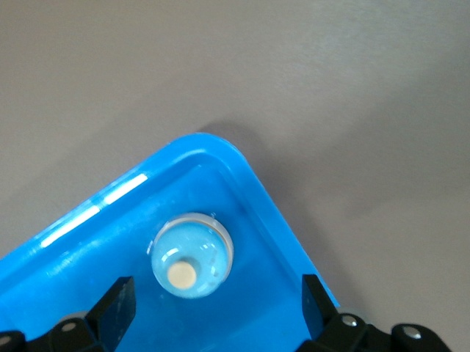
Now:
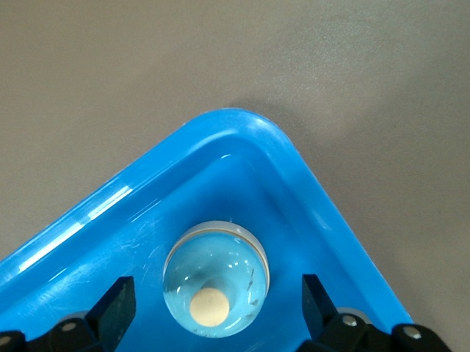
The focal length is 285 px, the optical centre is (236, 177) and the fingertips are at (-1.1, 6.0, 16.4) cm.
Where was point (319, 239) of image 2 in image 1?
[265, 232]
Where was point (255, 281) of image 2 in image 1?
[216, 259]
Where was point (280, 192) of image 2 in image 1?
[240, 195]
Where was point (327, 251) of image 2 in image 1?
[271, 241]
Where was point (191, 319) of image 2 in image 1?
[169, 283]
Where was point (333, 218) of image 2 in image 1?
[276, 218]
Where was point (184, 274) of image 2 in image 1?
[166, 252]
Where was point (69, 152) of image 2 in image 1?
[85, 154]
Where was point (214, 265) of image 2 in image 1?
[187, 246]
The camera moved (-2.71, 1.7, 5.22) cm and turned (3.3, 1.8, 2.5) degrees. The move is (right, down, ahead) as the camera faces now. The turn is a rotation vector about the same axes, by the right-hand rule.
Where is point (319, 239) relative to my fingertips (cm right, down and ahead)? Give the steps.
Match in image 1: (265, 232)
Lens distortion: small
Corrected for the turn = (265, 232) rotated by (-3.3, -1.8, -2.5) degrees = (259, 248)
Parallax in x = 259 − 319 = -60 px
Pixels from centre = 259 − 236 = 23 px
Depth = (focal length × move right − pixels from centre × move ahead) ÷ parallax = (285 × (-2.71) − 23 × 5.22) ÷ (-60) = (-772.35 − 120.06) ÷ (-60) = -892.41 ÷ (-60) = 14.9 cm
Right of the camera = (x − centre x) × depth ÷ focal length = (319 − 236) × 14.9 ÷ 285 = 4.3 cm
Down from the camera = (y − centre y) × depth ÷ focal length = (239 − 177) × 14.9 ÷ 285 = 3.2 cm
Offset = (right, down, depth) − fingertips = (4.3, 3.2, 14.9) − (-1.1, 6.0, 16.4) = (5.4, -2.8, -1.5) cm
Would the fingertips close on that exact spot? no
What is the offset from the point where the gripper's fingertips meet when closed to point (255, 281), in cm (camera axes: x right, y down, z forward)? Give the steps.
Match in image 1: (216, 259)
Lens distortion: small
Corrected for the turn = (216, 259) rotated by (-3.3, -1.8, -2.5) degrees = (211, 278)
Parallax in x = 211 − 255 = -44 px
Pixels from centre = 211 − 236 = -25 px
Depth = (focal length × move right − pixels from centre × move ahead) ÷ parallax = (285 × (-2.71) − (-25) × 5.22) ÷ (-44) = (-772.35 − (-130.5)) ÷ (-44) = -641.85 ÷ (-44) = 14.6 cm
Right of the camera = (x − centre x) × depth ÷ focal length = (255 − 236) × 14.6 ÷ 285 = 1.0 cm
Down from the camera = (y − centre y) × depth ÷ focal length = (281 − 177) × 14.6 ÷ 285 = 5.3 cm
Offset = (right, down, depth) − fingertips = (1.0, 5.3, 14.6) − (-1.1, 6.0, 16.4) = (2.1, -0.7, -1.8) cm
Would the fingertips close on that exact spot? maybe
